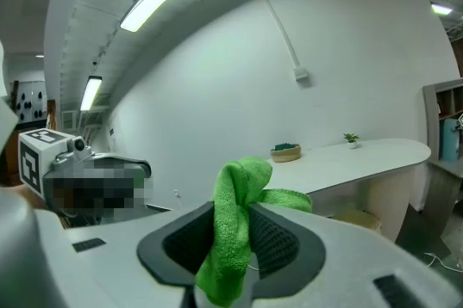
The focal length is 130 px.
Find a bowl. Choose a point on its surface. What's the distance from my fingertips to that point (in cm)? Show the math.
Where the fingertips would meet: at (222, 200), depth ≈ 10.7 cm
Bowl: at (286, 151), depth ≈ 84.1 cm
Ahead = object depth - fingertip depth = 84.1 - 10.7 = 73.4 cm
Right of the fingertips ≈ 38.7 cm
Down from the fingertips ≈ 3.2 cm
Total distance = √(ahead² + right² + down²) = √(73.4² + 38.7² + 3.2²) = 83.0 cm
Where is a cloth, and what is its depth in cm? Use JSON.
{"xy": [243, 180], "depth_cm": 10.8}
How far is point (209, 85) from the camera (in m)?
1.202
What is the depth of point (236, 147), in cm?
119.7
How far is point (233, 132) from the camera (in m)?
1.185
